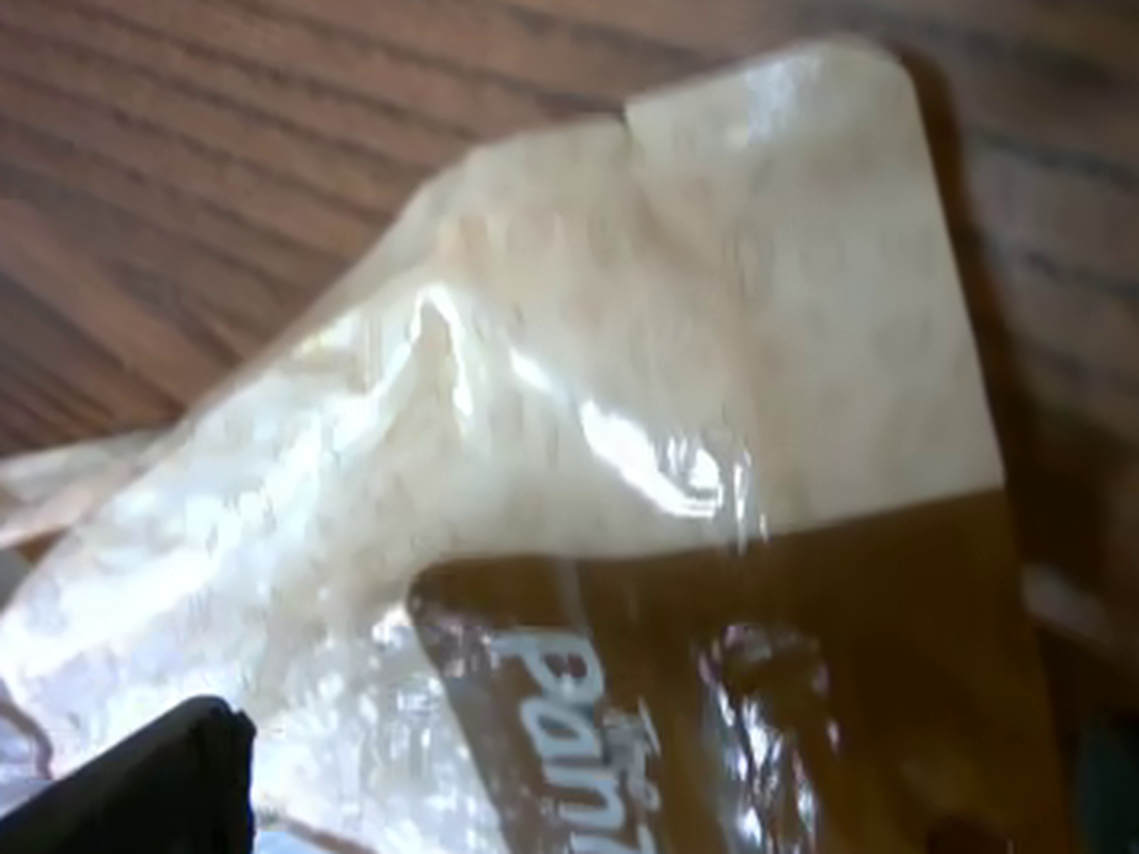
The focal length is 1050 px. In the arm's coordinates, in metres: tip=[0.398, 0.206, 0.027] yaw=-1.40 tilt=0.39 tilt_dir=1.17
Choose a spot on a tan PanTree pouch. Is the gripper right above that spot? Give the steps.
Tan PanTree pouch: at (563, 537)
Spot straight below the gripper: (753, 651)
Gap right in the image ≈ -0.024 m
Gap up in the image ≈ 0.010 m
Image right, in the arm's axes = (cos(yaw), sin(yaw)) = (cos(-1.40), sin(-1.40)) = (0.170, -0.985)
Image up, in the arm's axes = (-sin(yaw), cos(yaw)) = (0.985, 0.170)
Move = gap right * image right + gap up * image up = -0.024 * (0.170, -0.985) + 0.010 * (0.985, 0.170) = (0.006, 0.025) m
New position = tip + move = (0.398, 0.206) + (0.006, 0.025) = (0.404, 0.231) m
Distance to move = sqrt(0.006^2 + 0.025^2) = 0.026 m
Lined up (within 0.02 m)? 0.026 >= 0.02, so no
